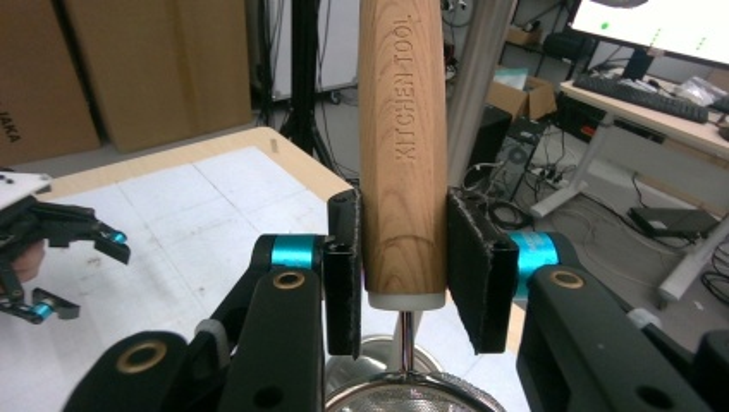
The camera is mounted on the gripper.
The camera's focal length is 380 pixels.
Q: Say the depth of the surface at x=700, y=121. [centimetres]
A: Approximately 128.0 cm.
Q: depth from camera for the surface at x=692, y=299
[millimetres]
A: Close to 1456 mm.
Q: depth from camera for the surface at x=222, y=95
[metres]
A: About 2.043 m.
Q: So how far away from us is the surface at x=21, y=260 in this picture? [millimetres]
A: About 362 mm.
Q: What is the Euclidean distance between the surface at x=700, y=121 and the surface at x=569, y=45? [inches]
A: Looks like 58.9 in.
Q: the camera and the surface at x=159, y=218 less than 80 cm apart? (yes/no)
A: Yes.
